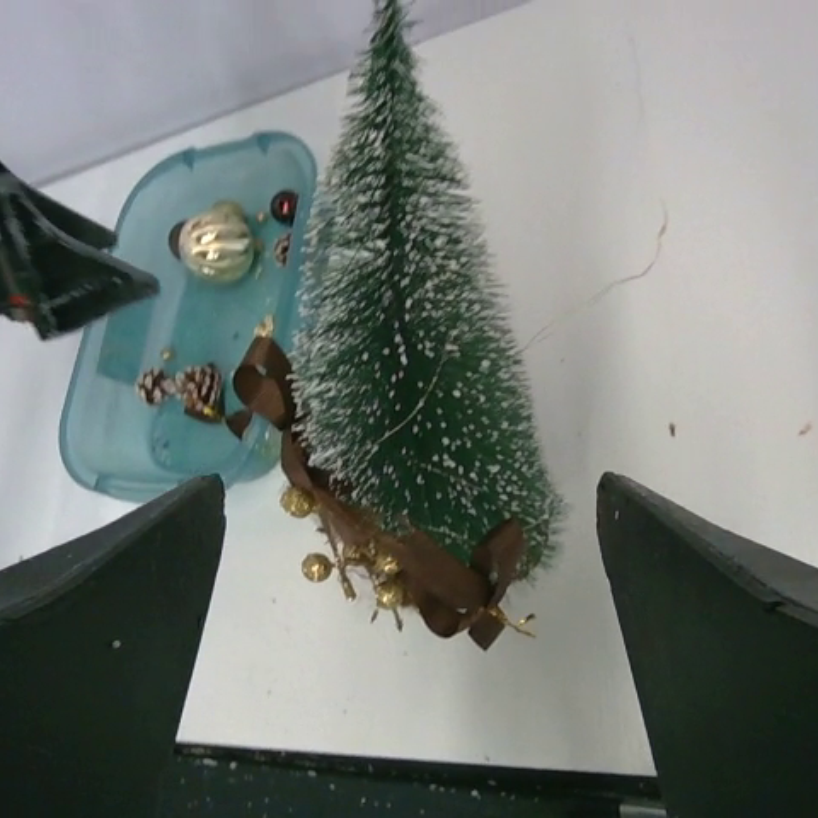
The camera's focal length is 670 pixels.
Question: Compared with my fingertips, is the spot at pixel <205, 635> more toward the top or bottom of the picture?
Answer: bottom

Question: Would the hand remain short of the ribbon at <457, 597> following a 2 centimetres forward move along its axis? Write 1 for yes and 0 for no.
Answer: 1

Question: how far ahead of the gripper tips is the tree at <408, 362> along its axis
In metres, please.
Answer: 0.075

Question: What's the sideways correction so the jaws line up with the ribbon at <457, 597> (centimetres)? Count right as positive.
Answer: 2.0

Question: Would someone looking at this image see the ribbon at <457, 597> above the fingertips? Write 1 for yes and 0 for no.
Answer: 0

